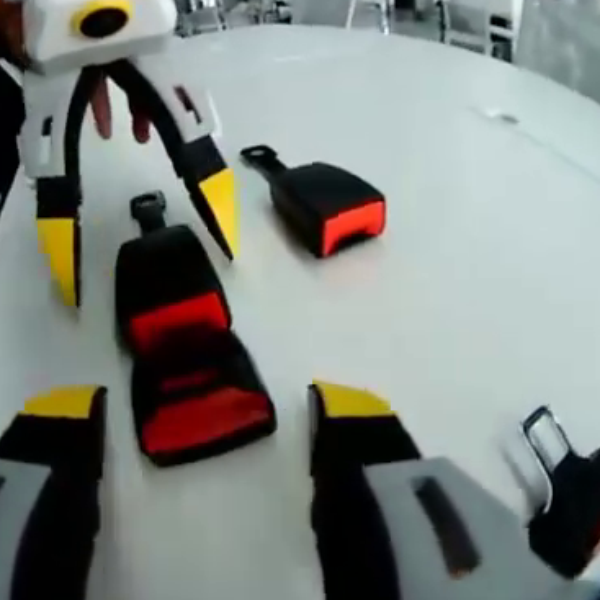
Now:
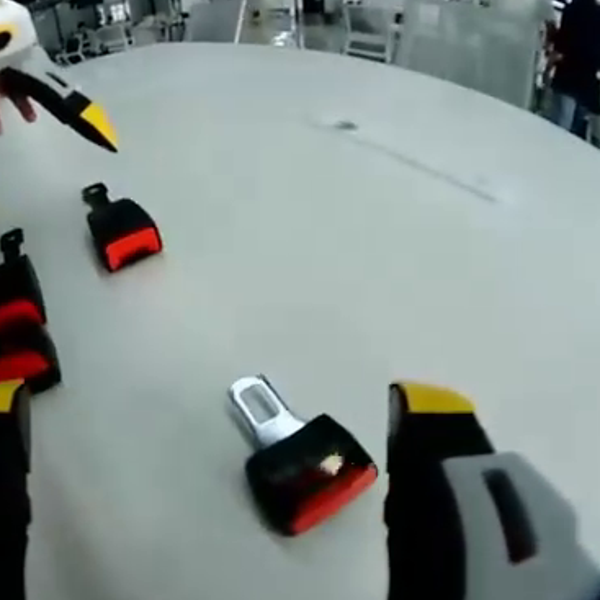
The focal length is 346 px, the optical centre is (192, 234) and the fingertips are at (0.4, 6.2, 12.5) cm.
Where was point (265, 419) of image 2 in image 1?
[556, 457]
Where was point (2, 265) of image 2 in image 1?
[142, 239]
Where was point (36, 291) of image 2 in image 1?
[214, 277]
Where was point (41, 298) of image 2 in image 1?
[221, 287]
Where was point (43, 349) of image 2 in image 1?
[241, 361]
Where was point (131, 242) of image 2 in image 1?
[354, 219]
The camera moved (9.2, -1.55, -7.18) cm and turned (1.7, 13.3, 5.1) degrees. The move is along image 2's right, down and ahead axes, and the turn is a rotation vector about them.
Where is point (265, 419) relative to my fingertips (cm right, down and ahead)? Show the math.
Same point in image 1: (556, 457)
Lens distortion: too large to triangulate
Depth by eye ≈ 15.7 cm
Right of the camera ≈ 3.8 cm
Down from the camera ≈ 9.5 cm
Offset = (right, down, depth) − fingertips = (3.8, 9.5, 15.7) − (0.4, 6.2, 12.5) = (3.4, 3.3, 3.2) cm
Would closing now pinch that exact spot? no
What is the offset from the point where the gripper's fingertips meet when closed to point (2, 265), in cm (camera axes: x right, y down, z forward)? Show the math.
Same point in image 1: (142, 239)
Lens distortion: too large to triangulate
Depth by eye ≈ 25.9 cm
Right of the camera ≈ -16.0 cm
Down from the camera ≈ 2.6 cm
Offset = (right, down, depth) − fingertips = (-16.0, 2.6, 25.9) − (0.4, 6.2, 12.5) = (-16.4, -3.6, 13.4) cm
Would closing now pinch that exact spot? no
